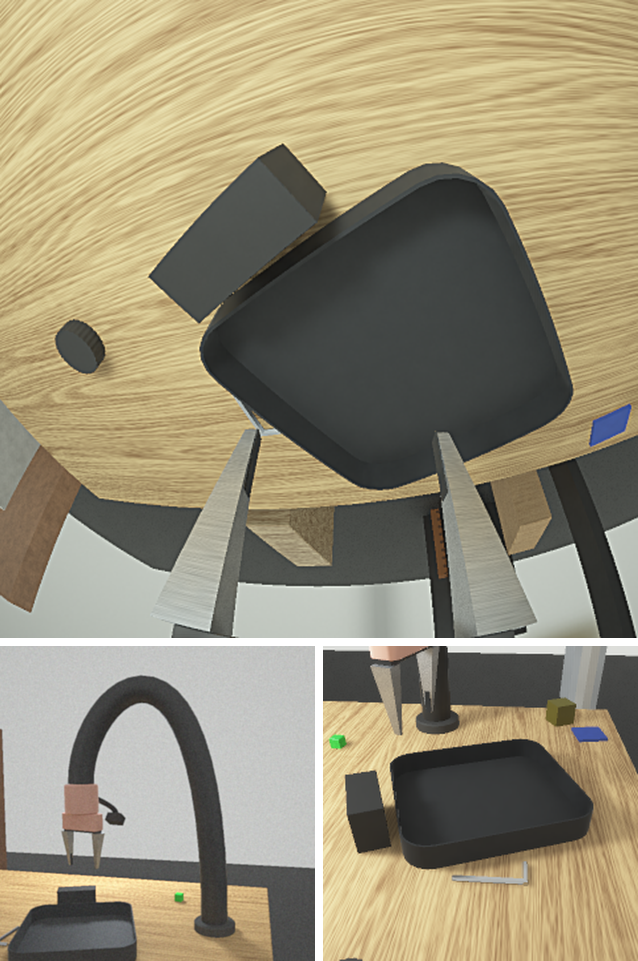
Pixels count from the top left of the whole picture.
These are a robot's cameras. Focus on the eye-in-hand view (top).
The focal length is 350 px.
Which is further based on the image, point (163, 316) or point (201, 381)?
point (201, 381)

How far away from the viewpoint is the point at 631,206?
18.1 cm

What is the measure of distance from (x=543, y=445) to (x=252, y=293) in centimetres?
37.0

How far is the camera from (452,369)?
278 millimetres

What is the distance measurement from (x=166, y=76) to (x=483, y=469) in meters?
0.489

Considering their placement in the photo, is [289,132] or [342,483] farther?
[342,483]

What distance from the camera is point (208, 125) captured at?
0.190 meters

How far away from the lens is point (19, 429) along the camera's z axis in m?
1.499

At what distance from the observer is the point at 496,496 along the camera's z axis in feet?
5.027

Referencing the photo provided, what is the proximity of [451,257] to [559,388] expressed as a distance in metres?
0.173

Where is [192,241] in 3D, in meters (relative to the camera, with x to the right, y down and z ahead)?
(-0.065, -0.039, 0.169)

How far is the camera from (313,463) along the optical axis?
1.232ft

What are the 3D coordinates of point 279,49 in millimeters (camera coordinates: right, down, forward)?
(-26, -154, 161)

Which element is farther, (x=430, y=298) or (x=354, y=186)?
(x=430, y=298)

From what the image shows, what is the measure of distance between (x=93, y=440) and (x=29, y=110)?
1.360 feet

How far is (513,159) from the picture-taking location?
7.19 inches

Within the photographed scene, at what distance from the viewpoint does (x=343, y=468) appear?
330 millimetres

